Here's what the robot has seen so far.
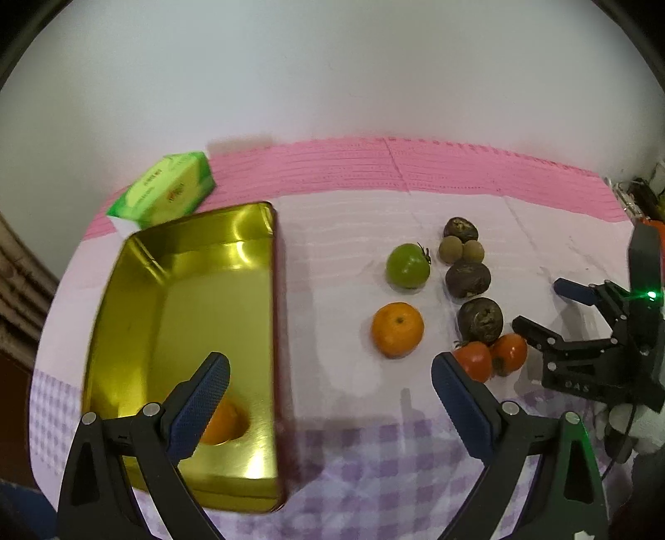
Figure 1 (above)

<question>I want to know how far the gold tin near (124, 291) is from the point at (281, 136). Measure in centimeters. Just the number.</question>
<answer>32.3</answer>
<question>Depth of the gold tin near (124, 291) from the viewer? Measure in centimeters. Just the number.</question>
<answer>20.2</answer>
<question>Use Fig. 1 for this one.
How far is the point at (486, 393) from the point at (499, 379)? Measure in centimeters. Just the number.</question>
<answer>12.9</answer>
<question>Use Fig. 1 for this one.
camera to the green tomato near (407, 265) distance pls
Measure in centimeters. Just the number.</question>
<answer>19.5</answer>
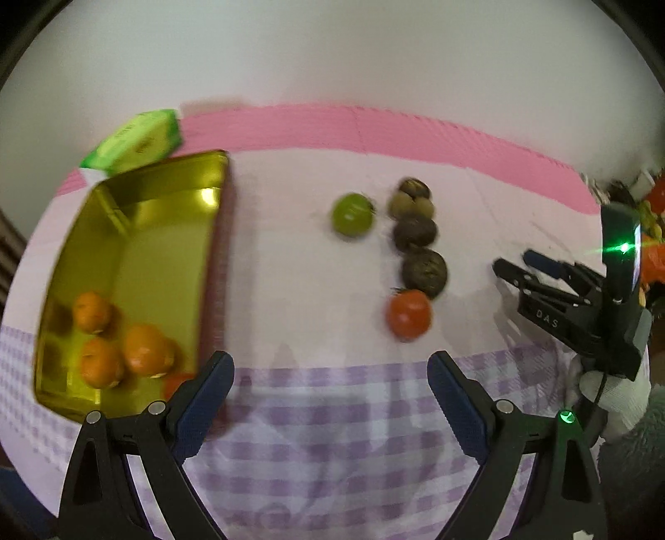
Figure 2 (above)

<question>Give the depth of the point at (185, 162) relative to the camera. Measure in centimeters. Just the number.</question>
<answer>20.0</answer>
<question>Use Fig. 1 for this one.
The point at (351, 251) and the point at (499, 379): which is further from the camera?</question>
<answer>point at (351, 251)</answer>
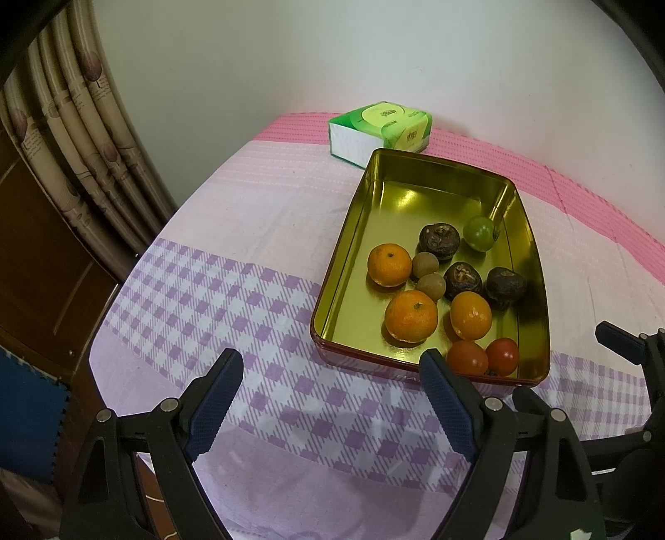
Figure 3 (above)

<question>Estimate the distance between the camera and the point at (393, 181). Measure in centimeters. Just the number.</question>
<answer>29.8</answer>
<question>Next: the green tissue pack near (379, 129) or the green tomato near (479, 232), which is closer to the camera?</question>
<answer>green tomato</answer>
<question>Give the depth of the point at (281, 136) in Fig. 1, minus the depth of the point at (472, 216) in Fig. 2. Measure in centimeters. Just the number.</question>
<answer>10.9</answer>
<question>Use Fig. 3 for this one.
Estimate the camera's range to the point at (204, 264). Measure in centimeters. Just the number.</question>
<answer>25.7</answer>
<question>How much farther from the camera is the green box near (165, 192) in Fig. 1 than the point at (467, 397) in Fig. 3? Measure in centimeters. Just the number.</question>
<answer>17.0</answer>
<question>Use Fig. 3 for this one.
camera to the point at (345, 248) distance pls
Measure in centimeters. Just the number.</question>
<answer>21.1</answer>
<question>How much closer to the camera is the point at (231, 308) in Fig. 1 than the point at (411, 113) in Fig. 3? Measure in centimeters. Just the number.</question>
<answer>8.7</answer>
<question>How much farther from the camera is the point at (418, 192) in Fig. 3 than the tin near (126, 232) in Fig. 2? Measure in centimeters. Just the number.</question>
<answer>8.2</answer>
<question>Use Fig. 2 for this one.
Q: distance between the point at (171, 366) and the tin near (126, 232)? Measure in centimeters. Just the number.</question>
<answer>16.6</answer>
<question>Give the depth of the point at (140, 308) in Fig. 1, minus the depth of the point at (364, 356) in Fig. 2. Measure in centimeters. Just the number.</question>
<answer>4.2</answer>
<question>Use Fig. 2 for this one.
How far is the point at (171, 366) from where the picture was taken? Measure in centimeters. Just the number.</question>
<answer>14.7</answer>
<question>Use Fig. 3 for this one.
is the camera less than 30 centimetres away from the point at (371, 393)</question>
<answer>yes</answer>
